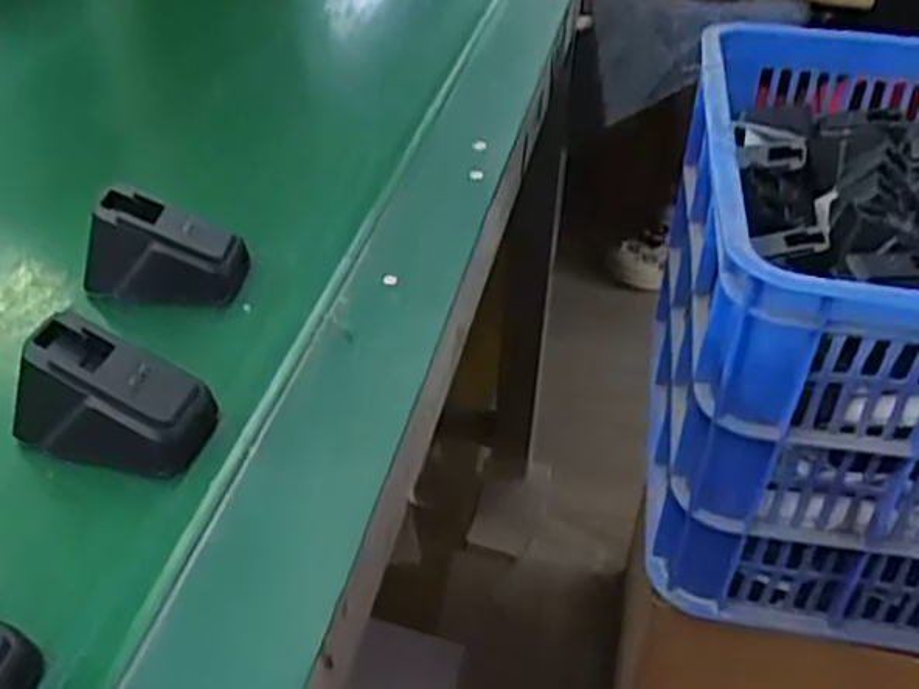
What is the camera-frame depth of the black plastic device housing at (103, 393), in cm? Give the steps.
Edge pixels: (22, 346), (208, 440)
Actual span across the line of sight ≈ 7.7 cm
Apparent span = √((208 − 22)² + (440 − 346)²) = 208 px
Focal length ≈ 950 px
Distance from the camera = focal length × actual span ÷ apparent span = 950 × 7.7 ÷ 208 = 35.2 cm
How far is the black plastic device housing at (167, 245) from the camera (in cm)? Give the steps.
Edge pixels: (86, 254), (249, 254)
Actual span across the line of sight ≈ 7.4 cm
Apparent span = 249 − 86 = 163 px
Distance from the camera = focal length × actual span ÷ apparent span = 950 × 7.4 ÷ 163 = 43.1 cm
